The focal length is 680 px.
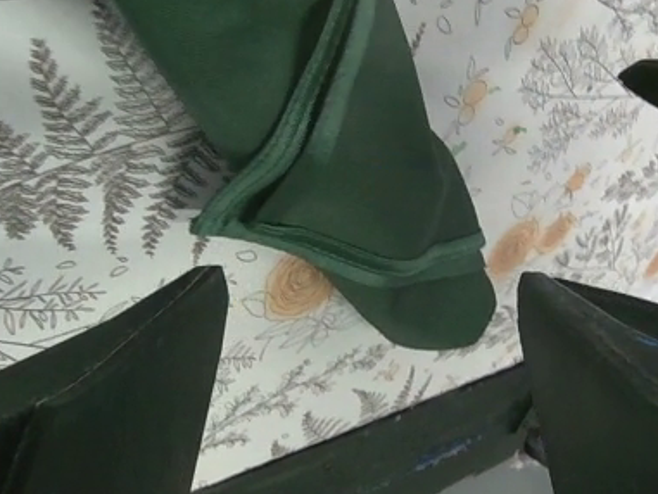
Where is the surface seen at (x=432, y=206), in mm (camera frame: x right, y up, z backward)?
(35, 14, -228)

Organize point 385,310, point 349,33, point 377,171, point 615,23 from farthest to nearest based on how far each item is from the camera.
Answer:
point 615,23
point 385,310
point 377,171
point 349,33

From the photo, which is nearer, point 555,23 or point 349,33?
point 349,33

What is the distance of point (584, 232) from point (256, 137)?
1.010 ft

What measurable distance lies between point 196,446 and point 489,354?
1.086 ft

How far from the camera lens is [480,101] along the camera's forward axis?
0.882ft

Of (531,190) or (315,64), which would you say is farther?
(531,190)

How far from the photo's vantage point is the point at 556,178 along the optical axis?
35.1cm

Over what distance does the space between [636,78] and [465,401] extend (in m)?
0.300

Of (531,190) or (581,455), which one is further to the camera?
(531,190)

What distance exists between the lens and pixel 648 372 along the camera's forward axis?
8.7 centimetres

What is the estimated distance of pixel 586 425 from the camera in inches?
3.97

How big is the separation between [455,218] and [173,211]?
106 millimetres

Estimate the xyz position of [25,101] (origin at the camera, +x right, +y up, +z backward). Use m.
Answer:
(-0.071, 0.034, -0.160)

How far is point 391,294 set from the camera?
25.2 cm

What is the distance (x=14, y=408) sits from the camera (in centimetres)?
7.6

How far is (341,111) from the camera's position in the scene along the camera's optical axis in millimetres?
171

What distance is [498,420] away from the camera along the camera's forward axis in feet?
1.727

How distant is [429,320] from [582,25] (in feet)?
0.470

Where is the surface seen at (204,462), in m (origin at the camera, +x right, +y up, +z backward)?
(-0.053, -0.092, -0.300)

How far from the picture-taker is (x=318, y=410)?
0.337 m

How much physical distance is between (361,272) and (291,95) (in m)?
0.082

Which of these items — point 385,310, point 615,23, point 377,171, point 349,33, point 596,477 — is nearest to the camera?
point 596,477
